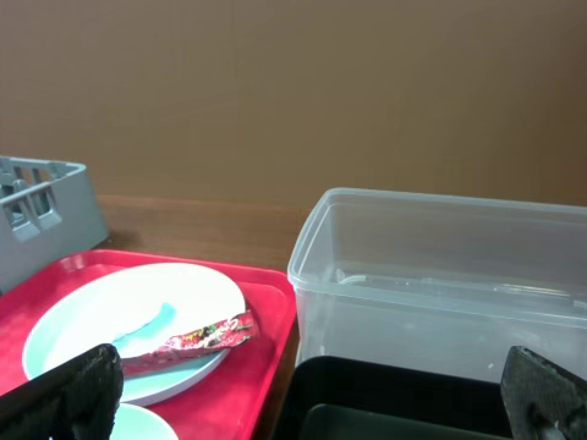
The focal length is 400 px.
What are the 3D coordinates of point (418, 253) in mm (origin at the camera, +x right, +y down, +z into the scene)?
(136, 36, 422)

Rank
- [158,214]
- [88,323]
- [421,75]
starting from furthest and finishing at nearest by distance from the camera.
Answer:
1. [158,214]
2. [421,75]
3. [88,323]

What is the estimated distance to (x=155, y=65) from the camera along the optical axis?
1.931ft

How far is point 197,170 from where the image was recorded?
0.651 meters

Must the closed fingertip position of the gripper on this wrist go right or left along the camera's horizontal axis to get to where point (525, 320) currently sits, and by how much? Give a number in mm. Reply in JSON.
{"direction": "right", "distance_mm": 137}

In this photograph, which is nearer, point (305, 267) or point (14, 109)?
point (305, 267)

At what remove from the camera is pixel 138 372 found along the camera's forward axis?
0.319m

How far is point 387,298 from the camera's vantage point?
255 millimetres

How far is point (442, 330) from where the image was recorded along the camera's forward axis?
0.253 metres

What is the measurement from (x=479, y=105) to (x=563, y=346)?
14.64 inches

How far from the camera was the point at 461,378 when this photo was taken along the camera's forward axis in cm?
26.4

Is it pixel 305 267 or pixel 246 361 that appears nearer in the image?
pixel 305 267

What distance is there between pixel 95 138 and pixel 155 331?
1.397ft

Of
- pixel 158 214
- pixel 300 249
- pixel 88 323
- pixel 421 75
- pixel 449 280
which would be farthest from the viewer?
pixel 158 214

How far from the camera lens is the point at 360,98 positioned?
0.545 metres

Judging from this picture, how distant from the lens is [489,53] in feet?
1.593

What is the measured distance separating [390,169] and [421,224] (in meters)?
0.195

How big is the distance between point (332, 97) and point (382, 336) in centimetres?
38.0

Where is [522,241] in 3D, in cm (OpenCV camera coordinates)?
(22.8, 2.1, 38.2)

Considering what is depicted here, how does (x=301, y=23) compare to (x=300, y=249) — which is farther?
(x=301, y=23)

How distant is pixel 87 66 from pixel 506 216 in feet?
2.019

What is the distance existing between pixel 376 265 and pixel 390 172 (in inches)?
7.58

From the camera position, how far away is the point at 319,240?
35.8cm

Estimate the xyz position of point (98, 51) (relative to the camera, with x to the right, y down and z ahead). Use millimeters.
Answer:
(-288, -250, 598)

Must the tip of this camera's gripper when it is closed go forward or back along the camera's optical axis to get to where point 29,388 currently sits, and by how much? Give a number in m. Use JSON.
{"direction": "back", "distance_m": 0.024}

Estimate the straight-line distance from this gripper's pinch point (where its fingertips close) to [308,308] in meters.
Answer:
0.185

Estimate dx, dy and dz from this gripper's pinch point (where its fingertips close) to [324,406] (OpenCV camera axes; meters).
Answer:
(0.020, 0.106, 0.203)
